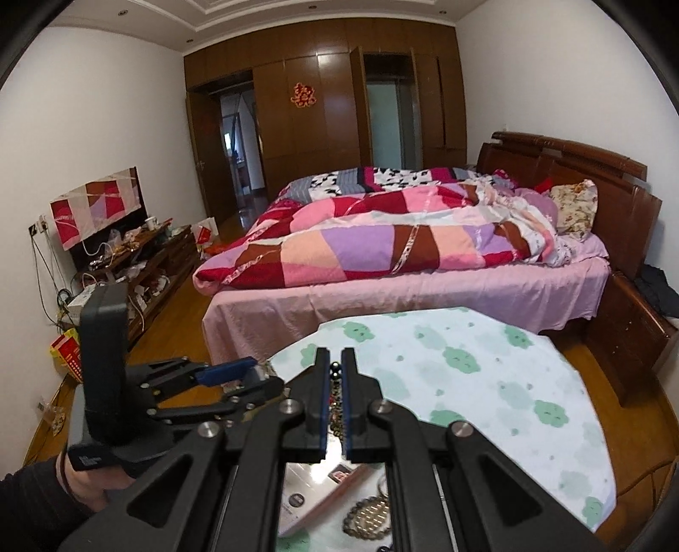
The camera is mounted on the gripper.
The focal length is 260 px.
distance camera pixel (439, 116) 2.48 meters.
What is the depth value of pixel (230, 115)? 3.36 meters.
Of pixel (260, 177) and pixel (345, 123), which lies nearer to the camera? Pixel (345, 123).
What's the depth of pixel (174, 147) in this frame? 2.24 meters.
For the log: distance between pixel (323, 105) and pixel (174, 147)? 1.81 meters.
Please report the distance between the lens and pixel (323, 105). 2.54 meters.
distance camera pixel (172, 200) 2.35 meters.
How far off is pixel (260, 177) from pixel (345, 123)? 2.22 meters.
